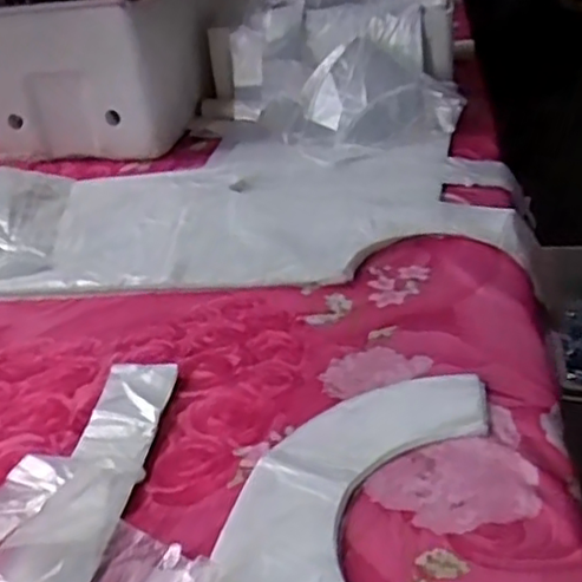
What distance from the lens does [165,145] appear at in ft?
3.580

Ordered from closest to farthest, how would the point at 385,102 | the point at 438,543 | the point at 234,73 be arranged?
1. the point at 438,543
2. the point at 385,102
3. the point at 234,73

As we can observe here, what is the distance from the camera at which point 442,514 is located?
49.9 cm

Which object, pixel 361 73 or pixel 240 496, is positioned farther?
pixel 361 73

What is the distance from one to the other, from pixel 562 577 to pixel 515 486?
7.0 centimetres

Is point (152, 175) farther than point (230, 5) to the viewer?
No

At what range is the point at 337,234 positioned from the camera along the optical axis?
0.827 meters

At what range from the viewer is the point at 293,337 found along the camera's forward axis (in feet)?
2.262

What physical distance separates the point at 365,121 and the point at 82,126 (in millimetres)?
406

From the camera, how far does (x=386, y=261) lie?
79.1 cm

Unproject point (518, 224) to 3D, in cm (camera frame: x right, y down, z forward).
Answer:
(24.6, -7.2, 81.8)

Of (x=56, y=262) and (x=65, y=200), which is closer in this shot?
(x=56, y=262)

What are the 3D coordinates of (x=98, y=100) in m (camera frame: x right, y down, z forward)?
(-0.269, -0.266, 1.053)

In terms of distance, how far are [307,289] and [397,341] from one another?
12.5 centimetres

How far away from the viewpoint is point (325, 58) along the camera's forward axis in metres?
1.097

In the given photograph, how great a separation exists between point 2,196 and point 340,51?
0.511 m

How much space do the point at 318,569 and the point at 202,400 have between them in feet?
0.648

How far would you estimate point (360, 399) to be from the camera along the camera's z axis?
23.47 inches

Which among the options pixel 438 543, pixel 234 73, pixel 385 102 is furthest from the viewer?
pixel 234 73

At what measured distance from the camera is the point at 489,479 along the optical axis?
51.8cm

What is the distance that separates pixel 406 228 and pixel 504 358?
0.228 m

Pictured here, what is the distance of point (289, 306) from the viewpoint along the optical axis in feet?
2.406

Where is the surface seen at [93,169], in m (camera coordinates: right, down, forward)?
(-0.284, -0.176, 1.090)
